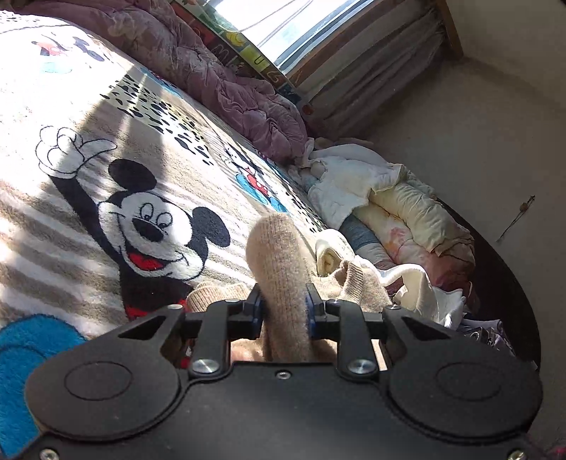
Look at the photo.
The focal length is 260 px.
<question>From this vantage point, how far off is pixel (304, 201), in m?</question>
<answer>About 1.010 metres</answer>
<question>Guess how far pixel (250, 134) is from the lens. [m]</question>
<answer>About 1.198 metres</answer>
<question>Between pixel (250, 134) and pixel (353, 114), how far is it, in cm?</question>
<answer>About 90.5 centimetres</answer>
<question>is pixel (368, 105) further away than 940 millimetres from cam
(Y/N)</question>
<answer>Y</answer>
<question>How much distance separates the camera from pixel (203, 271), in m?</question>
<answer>About 0.224 metres</answer>
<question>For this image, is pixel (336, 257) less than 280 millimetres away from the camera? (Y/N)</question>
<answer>N</answer>
